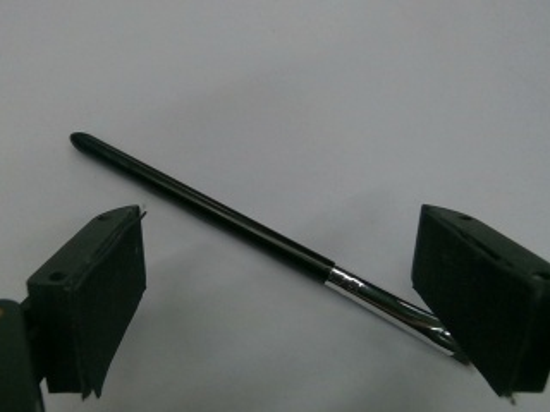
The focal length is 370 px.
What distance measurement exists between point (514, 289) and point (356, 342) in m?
0.053

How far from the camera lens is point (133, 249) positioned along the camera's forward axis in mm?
85

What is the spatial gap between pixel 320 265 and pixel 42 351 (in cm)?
7.8

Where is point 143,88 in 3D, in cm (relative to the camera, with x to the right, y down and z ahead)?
(-5.4, -4.8, 14.7)

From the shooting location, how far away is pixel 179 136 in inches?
5.44

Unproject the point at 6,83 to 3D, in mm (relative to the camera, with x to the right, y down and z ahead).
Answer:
(-111, -51, 143)

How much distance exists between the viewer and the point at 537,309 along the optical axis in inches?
2.53

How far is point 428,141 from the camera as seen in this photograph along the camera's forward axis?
14.6 cm

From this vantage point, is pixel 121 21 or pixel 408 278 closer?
pixel 408 278

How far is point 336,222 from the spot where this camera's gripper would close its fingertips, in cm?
2.5

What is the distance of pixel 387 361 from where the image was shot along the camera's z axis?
109 mm

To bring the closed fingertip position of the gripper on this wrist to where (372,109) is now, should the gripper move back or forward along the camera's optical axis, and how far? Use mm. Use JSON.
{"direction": "forward", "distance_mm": 37}

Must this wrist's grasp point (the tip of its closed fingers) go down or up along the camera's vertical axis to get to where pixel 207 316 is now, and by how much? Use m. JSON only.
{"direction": "down", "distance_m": 0.026}

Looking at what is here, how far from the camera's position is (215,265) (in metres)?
0.117

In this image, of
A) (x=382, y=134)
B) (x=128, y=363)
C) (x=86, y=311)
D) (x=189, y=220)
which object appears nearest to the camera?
(x=86, y=311)

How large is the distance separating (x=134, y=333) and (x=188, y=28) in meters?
0.131

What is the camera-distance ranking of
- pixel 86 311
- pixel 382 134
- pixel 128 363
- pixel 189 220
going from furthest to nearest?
pixel 382 134
pixel 189 220
pixel 128 363
pixel 86 311

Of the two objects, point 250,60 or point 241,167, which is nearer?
point 241,167

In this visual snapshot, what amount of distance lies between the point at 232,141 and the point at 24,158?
7.7 cm

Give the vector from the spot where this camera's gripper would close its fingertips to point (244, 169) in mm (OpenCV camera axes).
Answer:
(-10, -21, 20)

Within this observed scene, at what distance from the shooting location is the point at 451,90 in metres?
0.158

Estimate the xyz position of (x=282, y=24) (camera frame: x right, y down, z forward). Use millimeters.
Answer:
(3, -82, 169)

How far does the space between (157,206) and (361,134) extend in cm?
8.0

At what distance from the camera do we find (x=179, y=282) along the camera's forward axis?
11.4 centimetres

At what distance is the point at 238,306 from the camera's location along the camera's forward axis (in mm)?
112

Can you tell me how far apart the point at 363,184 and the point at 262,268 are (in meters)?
0.048

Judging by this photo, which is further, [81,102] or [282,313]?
[81,102]
